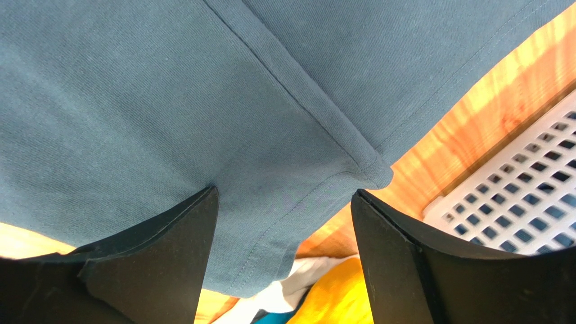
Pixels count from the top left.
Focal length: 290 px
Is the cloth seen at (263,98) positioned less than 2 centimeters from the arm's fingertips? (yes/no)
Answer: No.
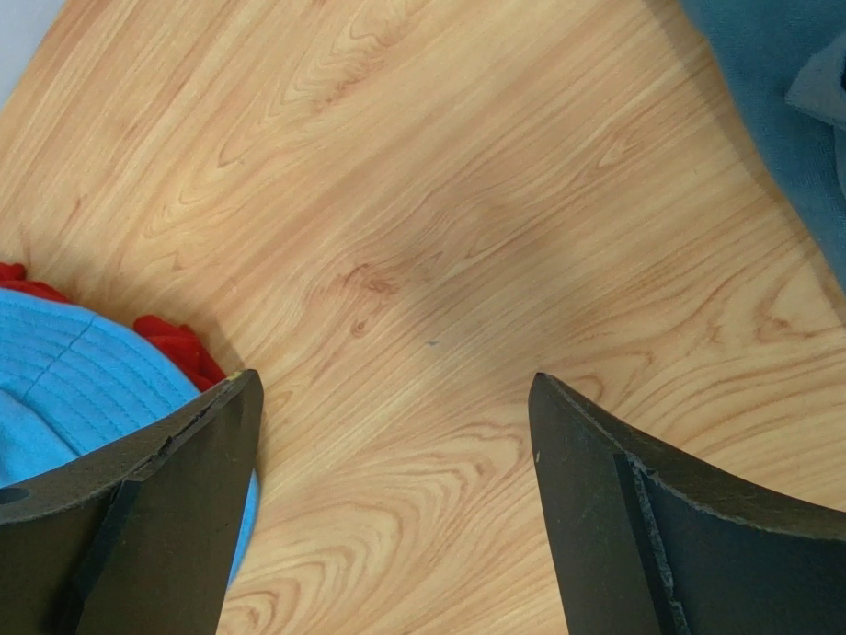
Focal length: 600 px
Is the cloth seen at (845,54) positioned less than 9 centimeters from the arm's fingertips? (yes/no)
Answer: No.
